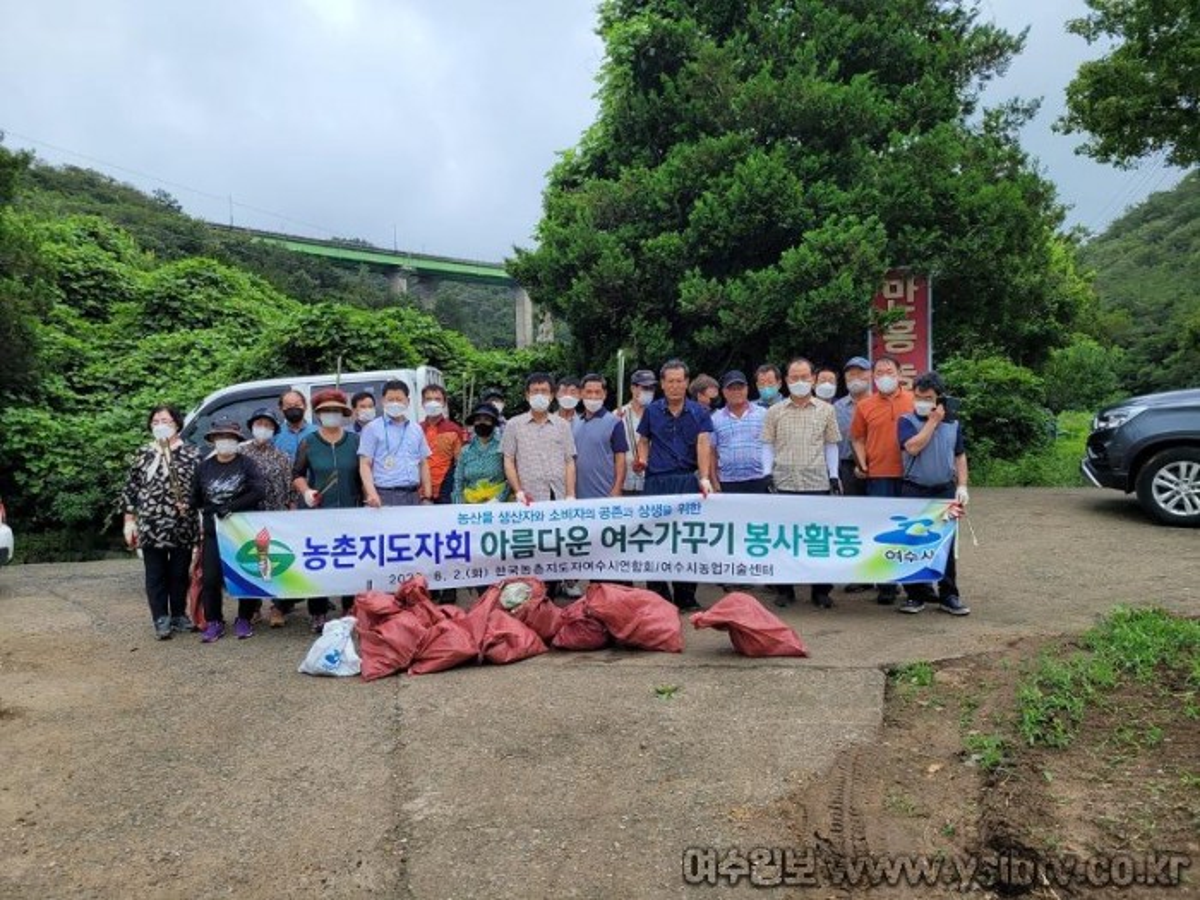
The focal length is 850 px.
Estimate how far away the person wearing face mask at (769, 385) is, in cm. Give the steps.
Endpoints: (766, 363), (769, 407)
Real size ≈ 36.0 cm
Size in the image = √((769 - 766)² + (407 - 363)²) = 44 px
Depth = focal length · real size / size in the image = 850 · 36.0 / 44 = 695.5 cm
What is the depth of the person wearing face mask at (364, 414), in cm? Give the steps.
Endpoints: (358, 392), (361, 432)
Real size ≈ 32.7 cm
Size in the image = √((361 - 358)² + (432 - 392)²) = 40 px
Depth = focal length · real size / size in the image = 850 · 32.7 / 40 = 694.9 cm
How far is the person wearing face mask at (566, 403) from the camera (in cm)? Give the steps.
Endpoints: (574, 376), (569, 424)
Real size ≈ 37.3 cm
Size in the image = √((574 - 569)² + (424 - 376)²) = 48 px
Depth = focal length · real size / size in the image = 850 · 37.3 / 48 = 660.5 cm
